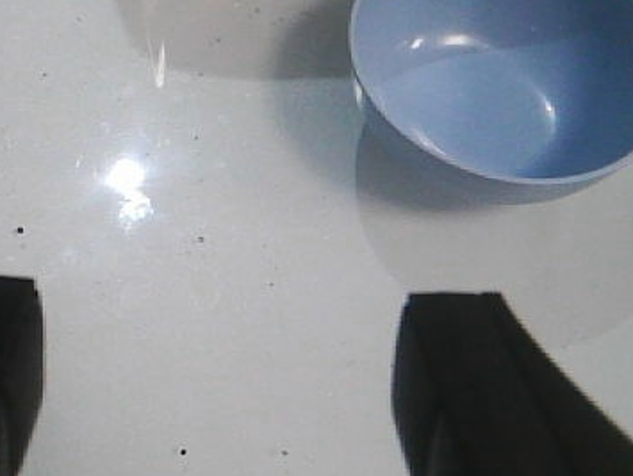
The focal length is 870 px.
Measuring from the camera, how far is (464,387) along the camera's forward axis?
96 millimetres

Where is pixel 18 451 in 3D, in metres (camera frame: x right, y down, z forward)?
(-0.035, 0.025, 0.105)

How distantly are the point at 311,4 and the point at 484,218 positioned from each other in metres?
0.143

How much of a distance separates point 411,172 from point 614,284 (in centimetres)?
9.7

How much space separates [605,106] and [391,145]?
103mm

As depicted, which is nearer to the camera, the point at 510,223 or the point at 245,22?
the point at 510,223

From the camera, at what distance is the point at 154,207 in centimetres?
38.3

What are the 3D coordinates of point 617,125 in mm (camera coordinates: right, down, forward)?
(127, -48, 383)

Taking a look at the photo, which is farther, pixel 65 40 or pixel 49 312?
pixel 65 40

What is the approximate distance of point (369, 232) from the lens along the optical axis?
0.390 metres

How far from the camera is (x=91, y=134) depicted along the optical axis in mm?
396

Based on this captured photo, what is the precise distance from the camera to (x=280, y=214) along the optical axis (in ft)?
1.276

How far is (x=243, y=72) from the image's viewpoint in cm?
42.2

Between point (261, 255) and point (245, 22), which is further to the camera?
point (245, 22)

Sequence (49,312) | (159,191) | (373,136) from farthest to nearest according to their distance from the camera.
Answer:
(373,136) > (159,191) > (49,312)

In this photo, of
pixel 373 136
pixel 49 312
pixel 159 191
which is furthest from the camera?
pixel 373 136

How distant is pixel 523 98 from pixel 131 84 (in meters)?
0.188

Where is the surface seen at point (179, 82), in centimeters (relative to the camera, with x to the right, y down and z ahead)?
(-6.6, -7.5, 41.5)

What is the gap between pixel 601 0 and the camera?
402 mm

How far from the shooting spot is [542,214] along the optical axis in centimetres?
40.4

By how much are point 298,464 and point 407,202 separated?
0.125 meters

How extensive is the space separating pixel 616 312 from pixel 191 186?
0.614 feet

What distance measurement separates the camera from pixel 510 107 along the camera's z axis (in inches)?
16.57
